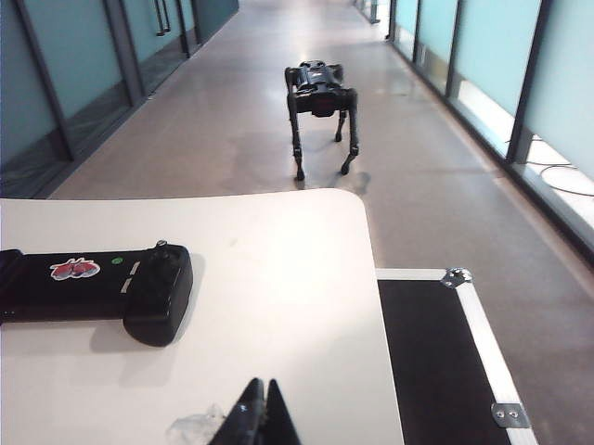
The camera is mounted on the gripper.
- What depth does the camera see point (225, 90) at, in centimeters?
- about 340.9 centimeters
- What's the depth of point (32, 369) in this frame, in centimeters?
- about 35.1 centimeters
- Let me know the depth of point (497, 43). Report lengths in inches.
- about 84.9 inches
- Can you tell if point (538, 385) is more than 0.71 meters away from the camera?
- yes
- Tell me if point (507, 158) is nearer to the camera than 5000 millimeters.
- yes
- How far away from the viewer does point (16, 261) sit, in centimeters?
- about 41.4 centimeters
